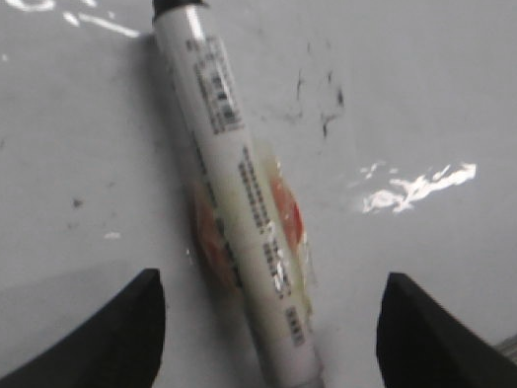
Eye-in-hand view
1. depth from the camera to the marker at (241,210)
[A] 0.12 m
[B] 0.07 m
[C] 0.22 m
A
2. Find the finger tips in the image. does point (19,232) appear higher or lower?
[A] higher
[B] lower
A
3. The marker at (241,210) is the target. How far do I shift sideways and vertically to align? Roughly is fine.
0.01 m left and 0.02 m up
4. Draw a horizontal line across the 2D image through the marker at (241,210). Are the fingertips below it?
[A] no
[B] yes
B
